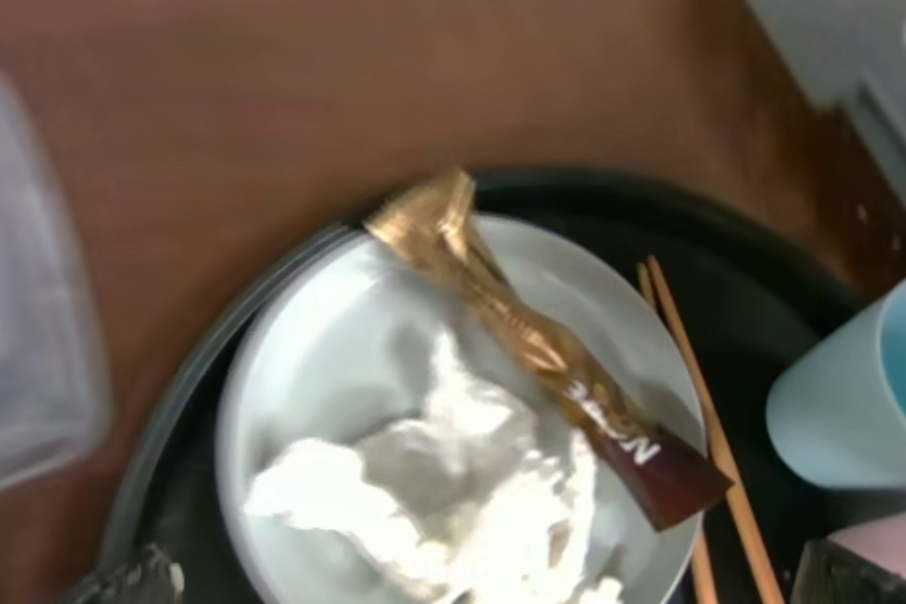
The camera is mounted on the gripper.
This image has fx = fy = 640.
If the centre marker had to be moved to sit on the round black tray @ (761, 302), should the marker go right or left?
right

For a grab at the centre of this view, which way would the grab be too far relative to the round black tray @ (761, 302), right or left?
left

